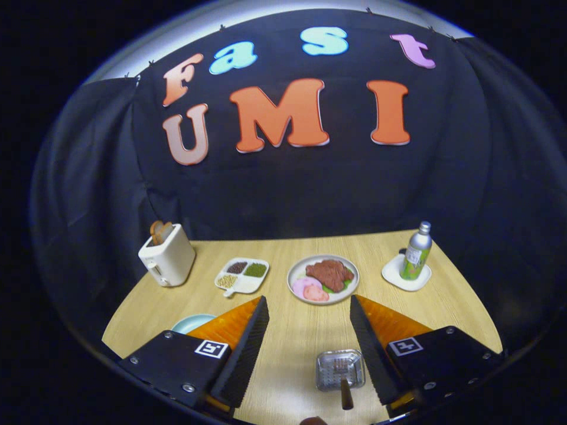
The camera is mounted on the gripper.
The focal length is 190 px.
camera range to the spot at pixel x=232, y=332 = 0.085 metres
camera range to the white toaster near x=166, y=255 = 0.536 metres
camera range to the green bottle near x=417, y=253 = 0.373 metres
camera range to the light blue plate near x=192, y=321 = 0.397 metres
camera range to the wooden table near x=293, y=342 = 0.340 metres
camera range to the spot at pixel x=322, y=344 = 0.319 metres
